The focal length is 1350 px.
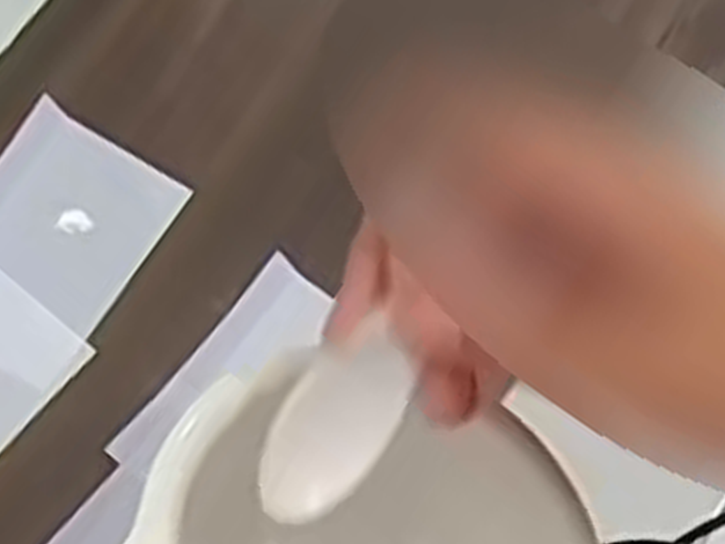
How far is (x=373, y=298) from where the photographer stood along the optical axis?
25.8 centimetres

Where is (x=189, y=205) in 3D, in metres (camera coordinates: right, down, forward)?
(-0.075, -0.029, 0.591)

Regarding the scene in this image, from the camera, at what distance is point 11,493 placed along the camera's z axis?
21.18 inches

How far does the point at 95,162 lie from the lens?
598 millimetres

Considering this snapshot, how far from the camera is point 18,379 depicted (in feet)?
1.827

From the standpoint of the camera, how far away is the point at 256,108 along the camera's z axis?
24.23 inches

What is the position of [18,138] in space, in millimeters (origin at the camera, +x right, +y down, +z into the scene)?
(-151, -58, 602)

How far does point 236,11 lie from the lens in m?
0.632

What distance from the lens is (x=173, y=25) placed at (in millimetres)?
628

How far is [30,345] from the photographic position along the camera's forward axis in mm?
562

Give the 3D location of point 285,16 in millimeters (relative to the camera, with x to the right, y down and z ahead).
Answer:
(-35, -116, 632)

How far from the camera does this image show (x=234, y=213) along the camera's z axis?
0.587 m

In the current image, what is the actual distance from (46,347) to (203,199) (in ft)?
0.306
